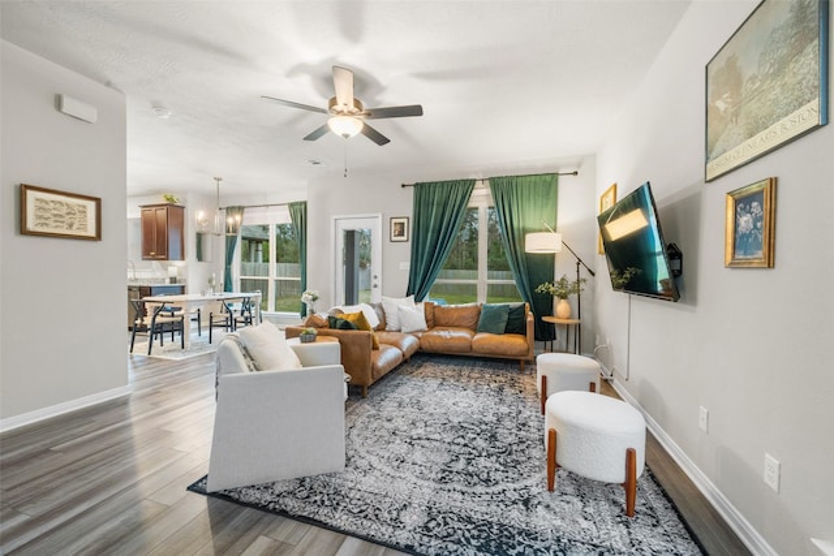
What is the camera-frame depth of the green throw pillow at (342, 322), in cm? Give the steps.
Opposite edges: (328, 323), (357, 326)
Physical size parallel to the image plane ≈ 27.7 cm
Size in the image = √((357 − 328)² + (326 − 323)²) = 29 px
Focal length ≈ 350 px
Distance = focal length × physical size ÷ size in the image = 350 × 27.7 ÷ 29 = 334.3 cm
